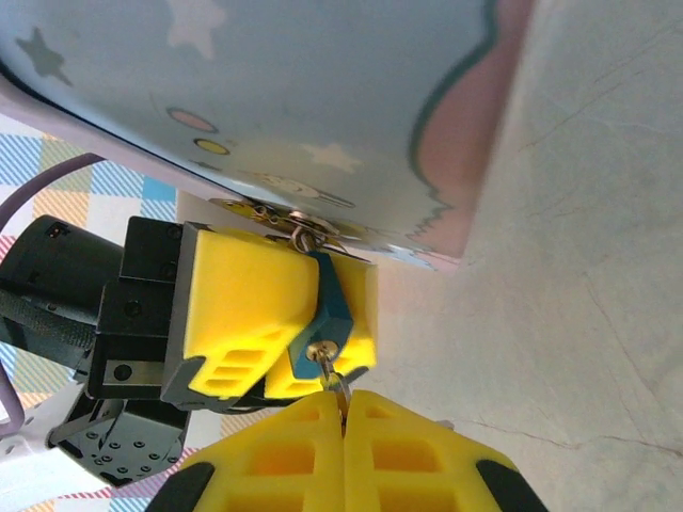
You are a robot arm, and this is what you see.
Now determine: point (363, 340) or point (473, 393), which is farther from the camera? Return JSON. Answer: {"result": "point (473, 393)"}
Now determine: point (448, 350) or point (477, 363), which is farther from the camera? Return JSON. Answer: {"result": "point (448, 350)"}
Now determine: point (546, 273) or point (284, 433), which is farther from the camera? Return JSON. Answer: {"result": "point (546, 273)"}
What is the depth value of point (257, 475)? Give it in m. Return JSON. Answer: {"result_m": 0.068}
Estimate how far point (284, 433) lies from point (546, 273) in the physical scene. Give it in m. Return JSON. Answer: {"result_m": 0.132}
